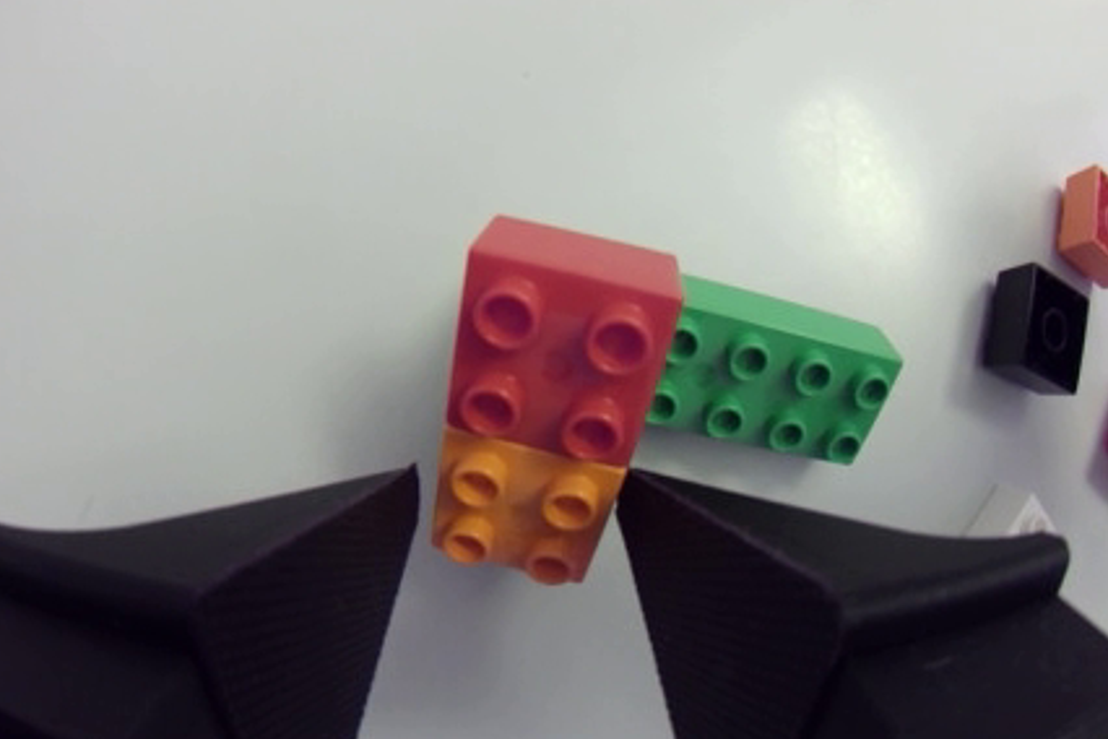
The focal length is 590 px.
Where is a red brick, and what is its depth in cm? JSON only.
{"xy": [555, 357], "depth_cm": 11.0}
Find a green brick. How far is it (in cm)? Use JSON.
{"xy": [776, 389], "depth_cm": 12.2}
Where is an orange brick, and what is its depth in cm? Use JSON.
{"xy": [529, 506], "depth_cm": 12.4}
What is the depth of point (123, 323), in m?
0.164
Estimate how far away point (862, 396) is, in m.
0.117
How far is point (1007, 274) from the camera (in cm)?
13.4
